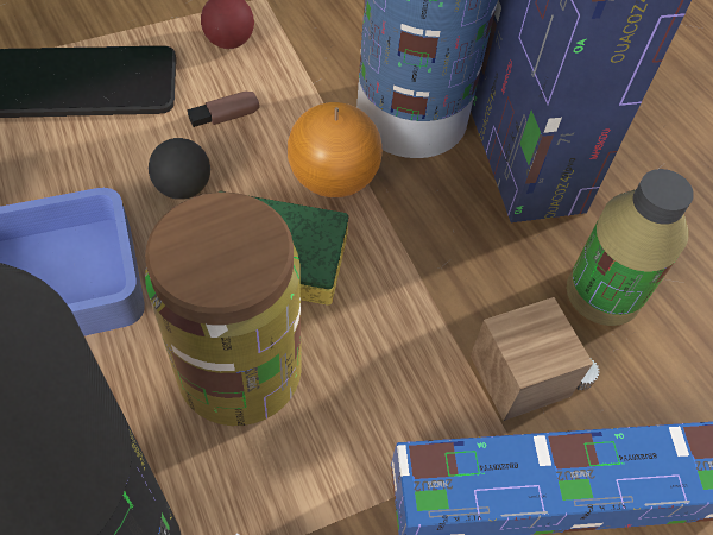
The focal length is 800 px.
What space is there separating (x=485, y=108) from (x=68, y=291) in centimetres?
32.6

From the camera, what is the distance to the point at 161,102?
0.611 m

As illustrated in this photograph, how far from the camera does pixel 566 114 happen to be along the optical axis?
48.7 cm

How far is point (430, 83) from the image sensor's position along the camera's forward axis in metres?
0.542

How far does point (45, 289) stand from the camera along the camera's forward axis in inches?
9.96

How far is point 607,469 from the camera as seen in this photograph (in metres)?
0.438

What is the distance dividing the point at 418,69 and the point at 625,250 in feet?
0.590

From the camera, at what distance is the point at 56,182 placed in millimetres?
575

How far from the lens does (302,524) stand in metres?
0.451

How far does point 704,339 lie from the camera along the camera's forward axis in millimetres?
532

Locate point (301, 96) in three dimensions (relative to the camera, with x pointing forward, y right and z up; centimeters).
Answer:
(63.4, -4.4, 13.5)

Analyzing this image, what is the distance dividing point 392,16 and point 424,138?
0.352ft

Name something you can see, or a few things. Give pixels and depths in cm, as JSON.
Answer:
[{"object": "plug", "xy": [224, 108], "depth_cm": 60.8}, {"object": "block", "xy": [529, 358], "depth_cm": 46.3}, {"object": "bottle", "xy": [631, 249], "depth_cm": 46.9}]

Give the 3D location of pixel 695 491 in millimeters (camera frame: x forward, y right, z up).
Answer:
(433, 185, -122)

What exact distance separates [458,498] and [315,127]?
25.8 centimetres
